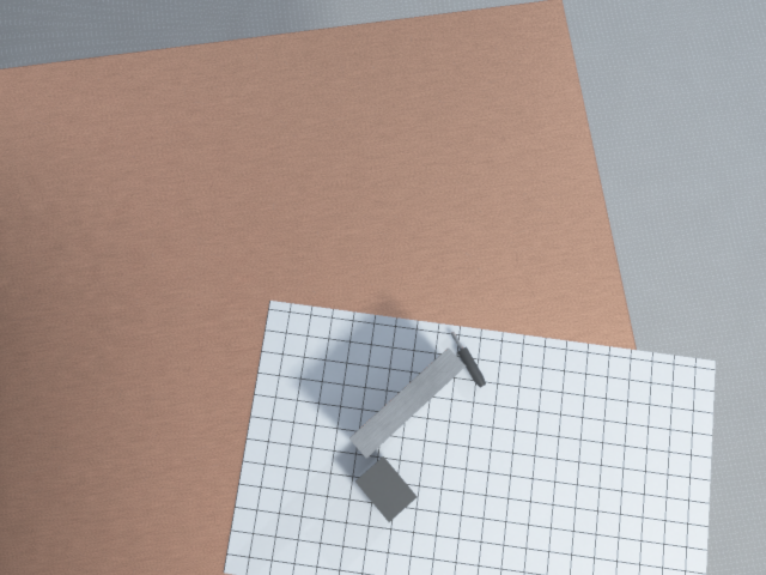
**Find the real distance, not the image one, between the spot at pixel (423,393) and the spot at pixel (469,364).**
8.0 cm

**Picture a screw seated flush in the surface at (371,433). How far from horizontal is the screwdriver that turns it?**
90 deg

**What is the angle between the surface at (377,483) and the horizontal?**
0 deg

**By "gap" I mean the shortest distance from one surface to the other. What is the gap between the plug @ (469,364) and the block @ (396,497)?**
10.4 cm

